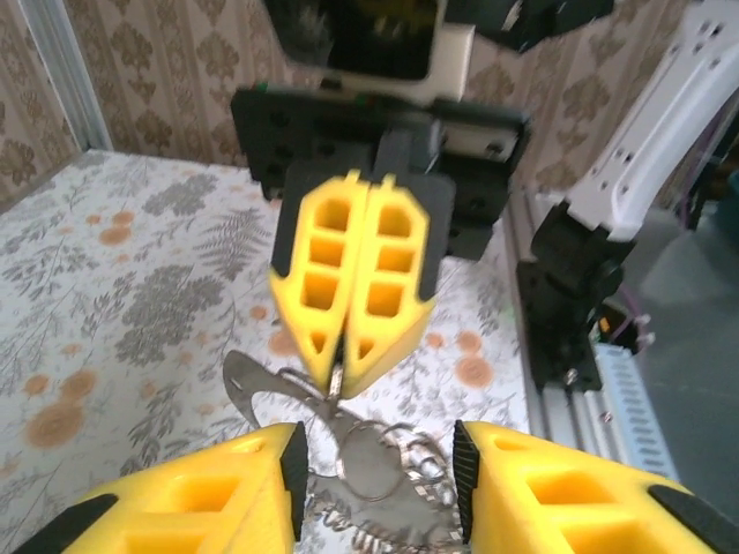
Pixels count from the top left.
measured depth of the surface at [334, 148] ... 5.8 inches
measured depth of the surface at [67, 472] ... 14.6 inches
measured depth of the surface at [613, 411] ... 17.7 inches
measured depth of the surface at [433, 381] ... 18.2 inches
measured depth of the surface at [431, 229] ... 5.4 inches
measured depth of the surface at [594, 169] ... 16.6 inches
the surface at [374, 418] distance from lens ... 16.8 inches
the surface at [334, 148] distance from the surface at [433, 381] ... 14.1 inches
